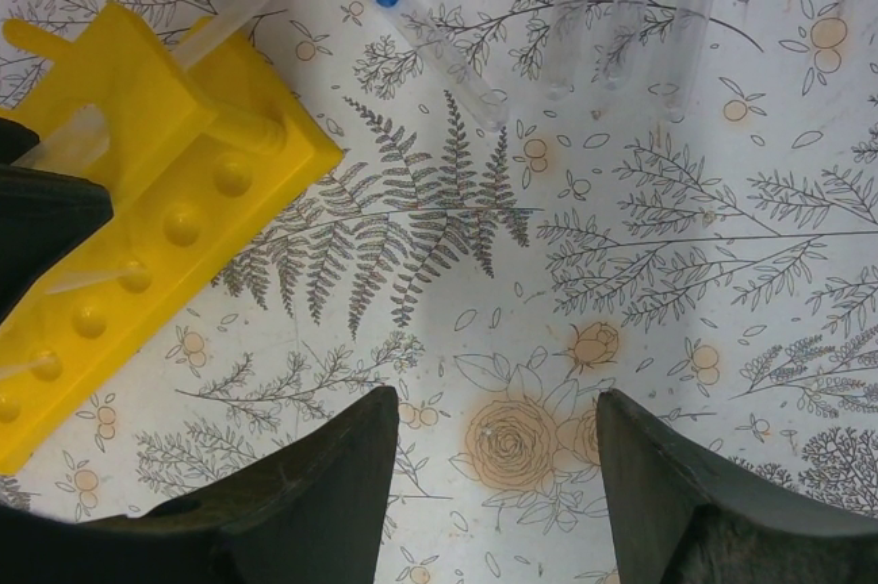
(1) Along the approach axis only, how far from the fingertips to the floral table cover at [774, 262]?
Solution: That'd be 3.4 inches.
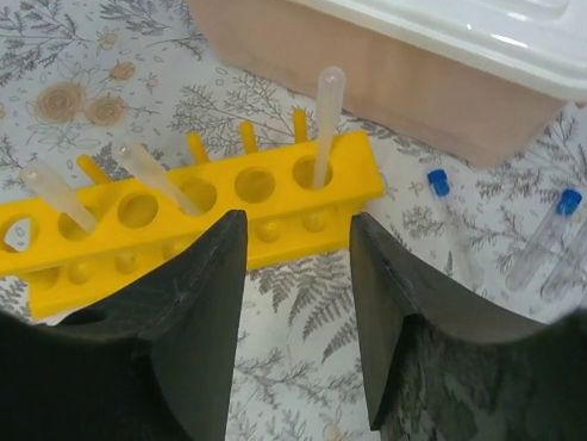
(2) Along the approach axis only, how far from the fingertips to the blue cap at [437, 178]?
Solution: That'd be 5.6 inches.
